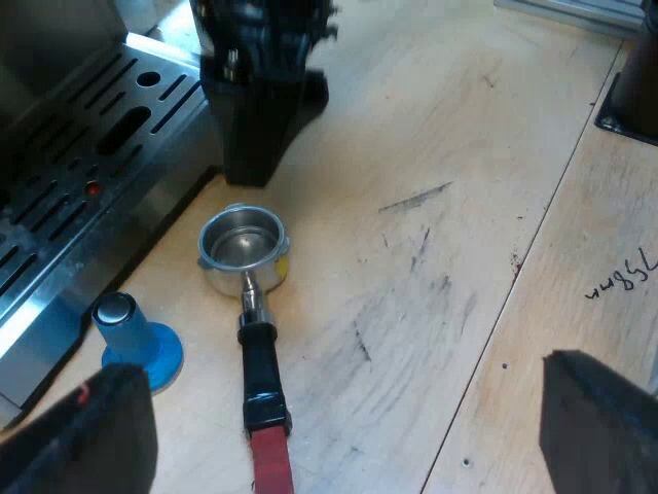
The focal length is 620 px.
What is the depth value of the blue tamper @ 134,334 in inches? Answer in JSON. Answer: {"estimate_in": 14.5}
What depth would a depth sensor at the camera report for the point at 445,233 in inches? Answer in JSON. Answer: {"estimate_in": 18.7}
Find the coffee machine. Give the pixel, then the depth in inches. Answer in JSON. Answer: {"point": [72, 175], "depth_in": 17.4}
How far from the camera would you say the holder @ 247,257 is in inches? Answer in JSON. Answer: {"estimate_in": 17.5}
